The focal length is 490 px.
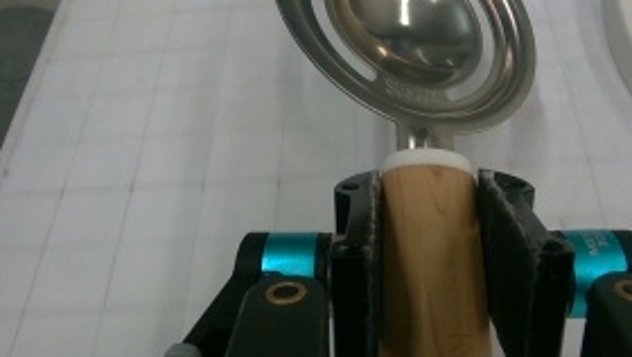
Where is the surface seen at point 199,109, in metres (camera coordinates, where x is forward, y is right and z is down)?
(0.175, -0.039, -0.023)

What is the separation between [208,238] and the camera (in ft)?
0.487

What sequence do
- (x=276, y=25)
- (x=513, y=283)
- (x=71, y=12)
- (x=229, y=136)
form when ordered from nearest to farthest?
1. (x=513, y=283)
2. (x=229, y=136)
3. (x=276, y=25)
4. (x=71, y=12)

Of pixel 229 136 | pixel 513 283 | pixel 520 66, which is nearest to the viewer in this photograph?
pixel 513 283

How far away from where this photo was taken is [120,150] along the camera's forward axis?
0.172m

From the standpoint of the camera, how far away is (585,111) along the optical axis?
14.5cm

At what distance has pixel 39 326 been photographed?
0.145m

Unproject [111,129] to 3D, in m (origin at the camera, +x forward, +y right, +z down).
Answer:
(0.178, -0.069, -0.016)

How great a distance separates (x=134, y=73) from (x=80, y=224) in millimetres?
61

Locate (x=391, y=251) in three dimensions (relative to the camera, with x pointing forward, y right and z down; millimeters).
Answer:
(87, 14, 13)

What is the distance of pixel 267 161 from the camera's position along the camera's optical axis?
0.159m

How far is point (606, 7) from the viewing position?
16.3 cm

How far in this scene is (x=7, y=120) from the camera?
306mm

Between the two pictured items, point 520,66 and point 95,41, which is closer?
point 520,66

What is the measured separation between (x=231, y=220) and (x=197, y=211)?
0.038 feet

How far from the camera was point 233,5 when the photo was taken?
7.87 inches

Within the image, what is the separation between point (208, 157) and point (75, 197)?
4.4 centimetres

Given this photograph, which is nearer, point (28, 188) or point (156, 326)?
point (156, 326)

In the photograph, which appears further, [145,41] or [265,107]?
[145,41]

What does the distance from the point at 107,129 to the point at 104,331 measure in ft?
0.232

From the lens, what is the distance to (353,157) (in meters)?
0.153

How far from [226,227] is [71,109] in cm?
8.0

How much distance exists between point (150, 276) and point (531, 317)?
0.111 meters
